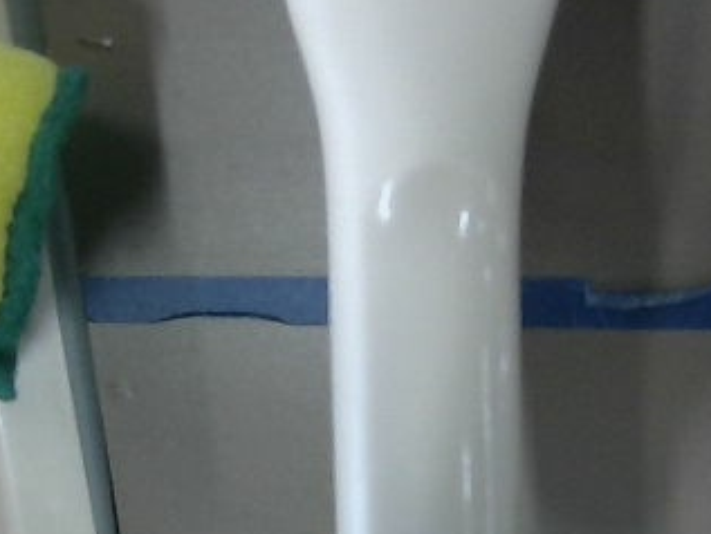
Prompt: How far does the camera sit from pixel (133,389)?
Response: Approx. 21.2 cm.

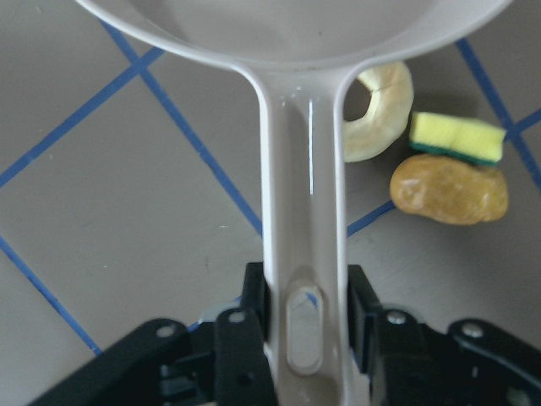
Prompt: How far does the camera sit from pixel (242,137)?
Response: Approx. 35.5 cm.

